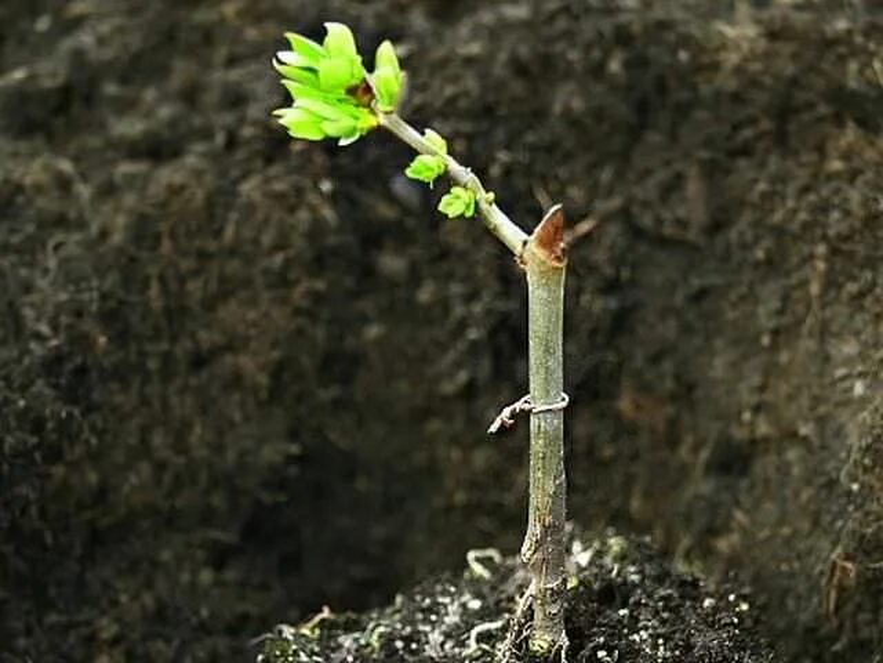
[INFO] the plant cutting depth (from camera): 43.7 centimeters.
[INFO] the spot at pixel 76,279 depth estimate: 59.1 centimeters.
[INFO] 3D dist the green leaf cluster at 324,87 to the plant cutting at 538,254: 6.5 centimeters.
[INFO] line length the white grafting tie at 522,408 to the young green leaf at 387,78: 8.8 centimeters.
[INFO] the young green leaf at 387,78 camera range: 43.6 centimeters.
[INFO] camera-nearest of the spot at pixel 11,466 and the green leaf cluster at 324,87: The green leaf cluster at 324,87.
